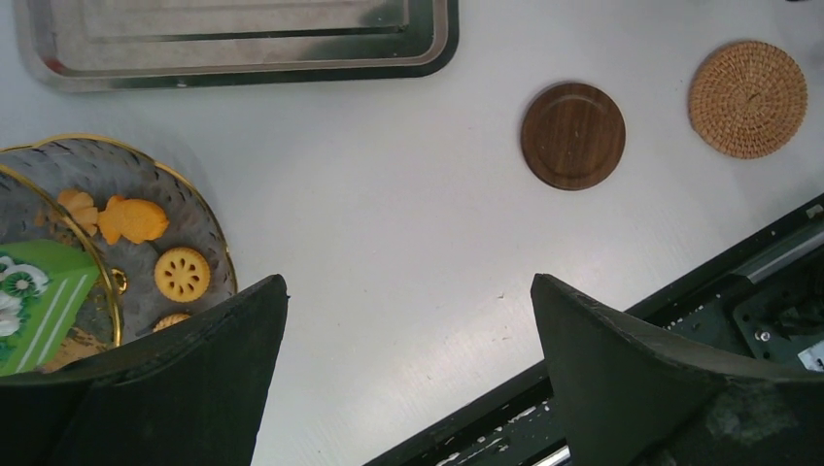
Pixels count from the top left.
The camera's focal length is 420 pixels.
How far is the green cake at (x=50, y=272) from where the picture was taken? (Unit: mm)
Its depth is about 207 mm.
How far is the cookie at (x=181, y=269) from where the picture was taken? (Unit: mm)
Its depth is about 344 mm.
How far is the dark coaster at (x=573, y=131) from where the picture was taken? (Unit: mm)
Its depth is about 352 mm.
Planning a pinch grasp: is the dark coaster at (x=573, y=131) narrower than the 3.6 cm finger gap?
no
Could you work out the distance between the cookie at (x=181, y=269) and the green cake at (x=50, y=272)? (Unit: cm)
Somewhere around 13.7 cm.
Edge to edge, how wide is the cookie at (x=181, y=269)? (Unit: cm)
Best guess: 4.6 cm.
